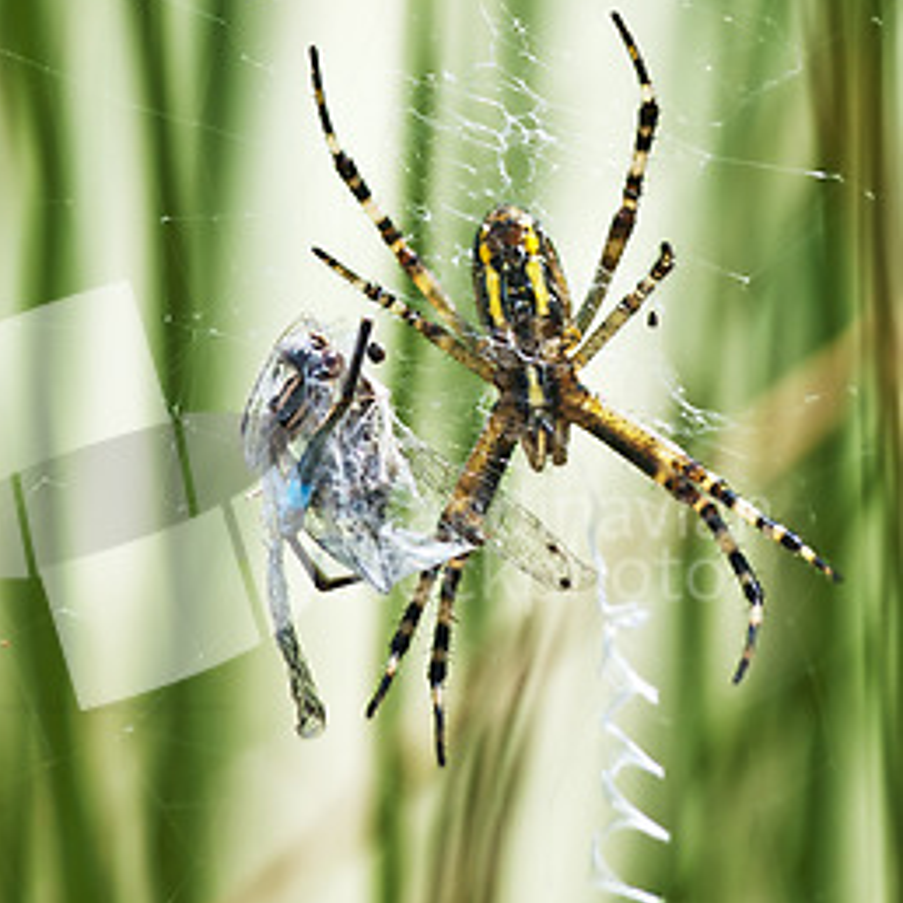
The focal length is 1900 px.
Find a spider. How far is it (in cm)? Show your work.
Location: (540, 383)
Edges: (316, 54), (736, 677)
Size in the image = √((736 − 316)² + (677 − 54)²) = 751 px
Actual size ≈ 4.0 cm
Distance from the camera = focal length × actual size ÷ size in the image = 1900 × 4.0 ÷ 751 = 10.1 cm
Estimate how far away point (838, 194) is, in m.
0.10
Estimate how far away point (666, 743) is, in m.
0.10
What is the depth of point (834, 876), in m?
0.10
